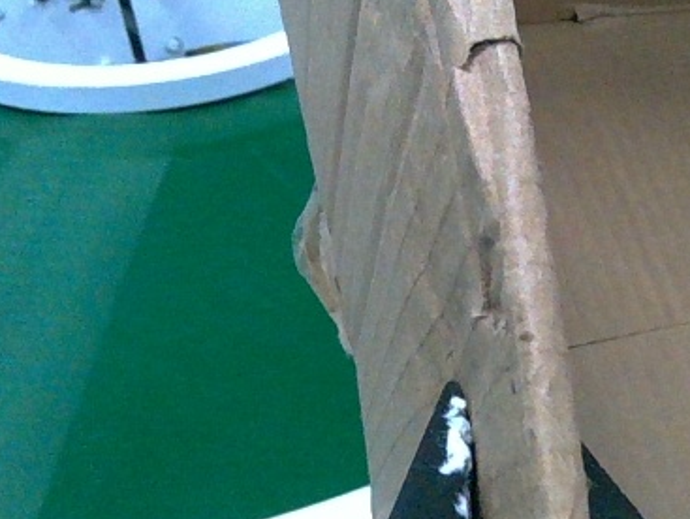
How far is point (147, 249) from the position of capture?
2.054 feet

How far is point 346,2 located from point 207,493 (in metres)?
0.36

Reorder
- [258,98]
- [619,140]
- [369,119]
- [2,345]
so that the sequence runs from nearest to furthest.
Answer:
[369,119], [619,140], [2,345], [258,98]

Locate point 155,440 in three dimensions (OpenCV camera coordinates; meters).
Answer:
(-0.116, 0.112, 0.483)

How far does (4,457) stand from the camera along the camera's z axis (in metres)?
0.48

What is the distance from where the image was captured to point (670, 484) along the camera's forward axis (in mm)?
247

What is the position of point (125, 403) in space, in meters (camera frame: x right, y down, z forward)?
(-0.141, 0.093, 0.508)

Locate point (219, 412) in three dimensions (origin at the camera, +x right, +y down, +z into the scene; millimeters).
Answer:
(-79, 98, 494)

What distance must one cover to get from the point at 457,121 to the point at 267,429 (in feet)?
1.38

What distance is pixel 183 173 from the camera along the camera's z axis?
70.1cm

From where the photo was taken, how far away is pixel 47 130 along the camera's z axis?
2.533 feet

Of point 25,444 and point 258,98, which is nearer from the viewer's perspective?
point 25,444

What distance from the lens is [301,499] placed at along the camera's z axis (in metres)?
0.44

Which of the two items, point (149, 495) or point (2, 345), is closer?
point (149, 495)

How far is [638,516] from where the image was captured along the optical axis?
6.6 cm

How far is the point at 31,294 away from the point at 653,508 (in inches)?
19.34

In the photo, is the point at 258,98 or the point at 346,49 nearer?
the point at 346,49

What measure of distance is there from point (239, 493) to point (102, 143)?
1.387 ft

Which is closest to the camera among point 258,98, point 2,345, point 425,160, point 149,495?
point 425,160

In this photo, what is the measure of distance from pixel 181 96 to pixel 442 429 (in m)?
0.73

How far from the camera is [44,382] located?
1.731ft

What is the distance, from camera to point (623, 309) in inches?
11.00
